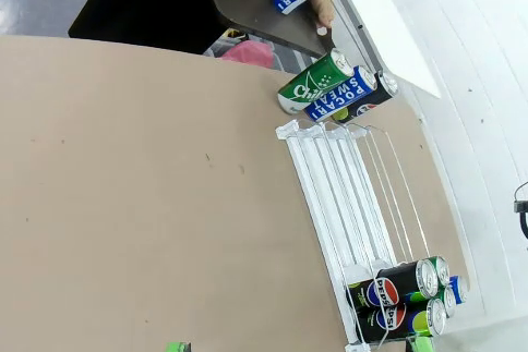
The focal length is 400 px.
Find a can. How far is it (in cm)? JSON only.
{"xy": [331, 70], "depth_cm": 55.1}
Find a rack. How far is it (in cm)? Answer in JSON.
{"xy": [325, 150], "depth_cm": 68.0}
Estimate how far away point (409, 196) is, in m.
0.883
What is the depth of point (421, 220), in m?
0.894
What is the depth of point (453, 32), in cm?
166.5
